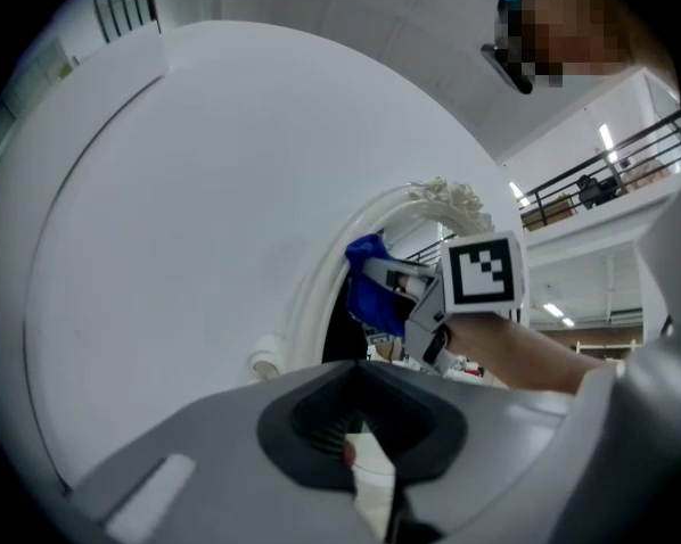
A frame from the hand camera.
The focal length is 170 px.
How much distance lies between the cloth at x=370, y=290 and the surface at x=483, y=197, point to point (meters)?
about 0.550m
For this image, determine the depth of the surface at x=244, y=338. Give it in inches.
about 8.4in
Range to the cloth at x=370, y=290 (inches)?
about 9.1in
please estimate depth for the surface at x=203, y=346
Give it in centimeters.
about 19.4cm
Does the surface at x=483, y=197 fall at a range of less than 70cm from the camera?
yes
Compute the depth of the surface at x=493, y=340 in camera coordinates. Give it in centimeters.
about 12.8cm
